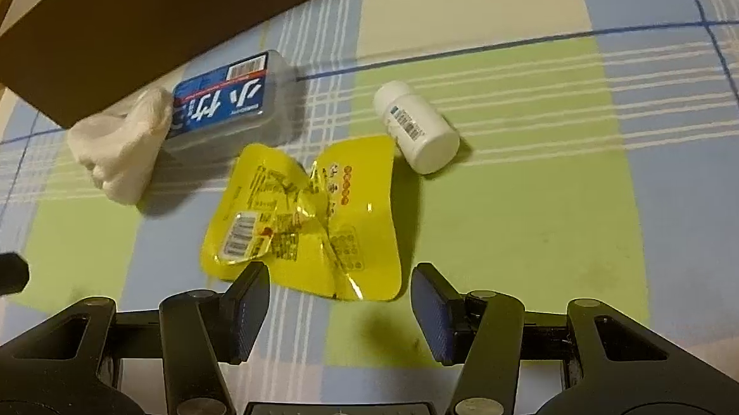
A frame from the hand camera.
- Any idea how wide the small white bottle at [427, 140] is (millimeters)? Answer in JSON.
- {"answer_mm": 25}
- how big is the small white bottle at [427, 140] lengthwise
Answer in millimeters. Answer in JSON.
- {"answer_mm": 52}
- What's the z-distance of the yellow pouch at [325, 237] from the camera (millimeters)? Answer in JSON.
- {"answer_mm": 223}
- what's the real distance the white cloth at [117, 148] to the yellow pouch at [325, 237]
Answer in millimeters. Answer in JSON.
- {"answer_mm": 133}
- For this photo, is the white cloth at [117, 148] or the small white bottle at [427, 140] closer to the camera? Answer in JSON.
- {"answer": "small white bottle"}
